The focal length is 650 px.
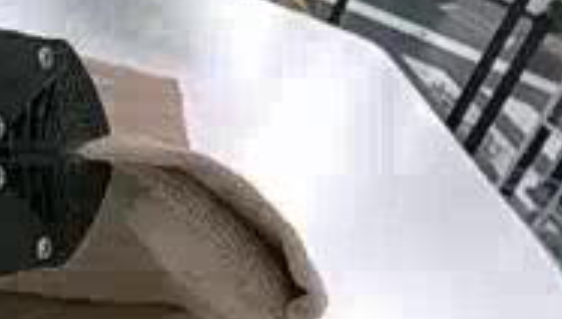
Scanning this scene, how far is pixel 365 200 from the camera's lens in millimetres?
562

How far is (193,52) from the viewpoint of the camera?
0.699 m

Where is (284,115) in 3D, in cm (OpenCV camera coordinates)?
(0.4, -4.4, 65.2)

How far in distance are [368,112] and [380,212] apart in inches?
9.45

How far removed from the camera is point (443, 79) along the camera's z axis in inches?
195.50

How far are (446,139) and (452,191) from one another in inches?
6.25

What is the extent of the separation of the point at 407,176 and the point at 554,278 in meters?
0.168

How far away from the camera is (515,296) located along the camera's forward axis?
51.9 centimetres

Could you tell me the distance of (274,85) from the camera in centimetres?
72.0

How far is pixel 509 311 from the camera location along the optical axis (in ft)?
1.630

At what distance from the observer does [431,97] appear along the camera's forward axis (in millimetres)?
4313

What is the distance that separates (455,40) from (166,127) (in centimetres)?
679.1

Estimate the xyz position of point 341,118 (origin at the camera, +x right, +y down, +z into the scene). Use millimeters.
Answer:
(67, -45, 717)

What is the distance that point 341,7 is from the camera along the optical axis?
220.0 centimetres

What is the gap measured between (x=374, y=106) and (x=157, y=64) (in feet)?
0.953

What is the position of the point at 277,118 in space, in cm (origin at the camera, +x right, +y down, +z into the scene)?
(-0.2, -4.0, 64.1)

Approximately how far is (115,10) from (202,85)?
0.164 meters

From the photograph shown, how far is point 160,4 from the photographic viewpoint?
797 millimetres
